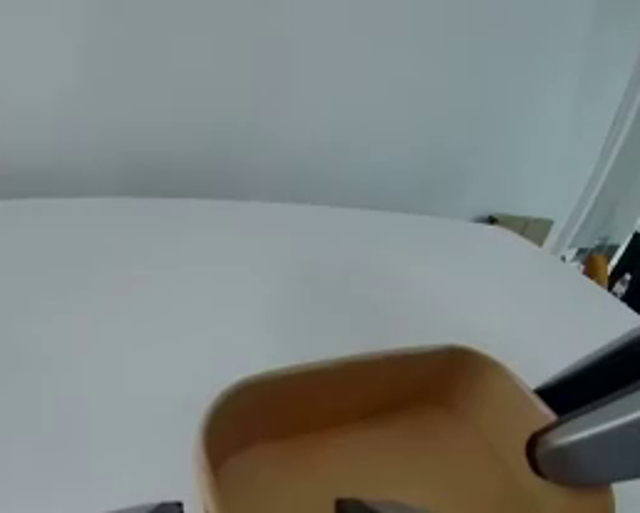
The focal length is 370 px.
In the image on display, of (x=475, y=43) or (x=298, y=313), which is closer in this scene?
(x=298, y=313)

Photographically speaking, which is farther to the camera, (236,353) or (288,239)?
(288,239)

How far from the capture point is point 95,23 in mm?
312

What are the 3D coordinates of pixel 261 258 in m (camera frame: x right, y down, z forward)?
(-0.050, 0.002, 0.324)

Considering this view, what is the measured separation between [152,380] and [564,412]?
221 millimetres

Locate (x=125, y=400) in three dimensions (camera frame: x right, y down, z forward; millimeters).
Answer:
(-97, 71, 161)

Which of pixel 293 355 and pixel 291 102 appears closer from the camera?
pixel 293 355

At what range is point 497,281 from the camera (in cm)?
45.5

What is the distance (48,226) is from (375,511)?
32.7 centimetres

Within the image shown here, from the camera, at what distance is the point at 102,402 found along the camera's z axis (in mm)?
156

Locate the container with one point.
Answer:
[380,472]

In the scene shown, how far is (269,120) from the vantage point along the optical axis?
486 mm

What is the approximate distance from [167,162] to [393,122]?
14.56 inches

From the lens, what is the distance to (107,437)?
141mm

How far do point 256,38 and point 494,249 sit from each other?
0.442 metres

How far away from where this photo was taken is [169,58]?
1.232 ft

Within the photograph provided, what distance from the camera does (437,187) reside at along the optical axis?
77.6cm

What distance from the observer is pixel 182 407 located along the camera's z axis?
0.558 feet
